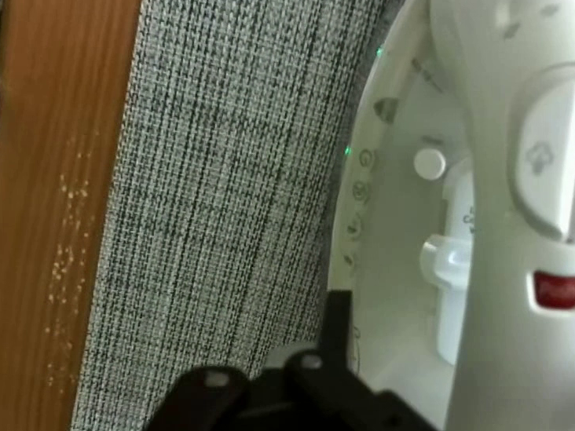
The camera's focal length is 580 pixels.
What's the camera's distance to the spot at 201,163? Round it.
Depth: 25 cm.

Can you estimate how far the spot at 237,13 is from the spot at 261,141? Round it.
About 5 cm.

At what distance from the camera does the spot at 482,60 appear? Round it.
Estimated at 13 cm.

Depth of the spot at 262,13 from the viewer? Round it.
23 cm from the camera.

How far is the spot at 511,327 from me, looking through this camera? Round it.
Approximately 12 cm.

The spot at 90,225 to the spot at 482,60, how far? Round it.
Somewhere around 19 cm.

Are the camera and the spot at 261,141 separated by more than 48 cm?
No

How far is the spot at 201,163 to the spot at 511,327? Round it.
They're about 16 cm apart.

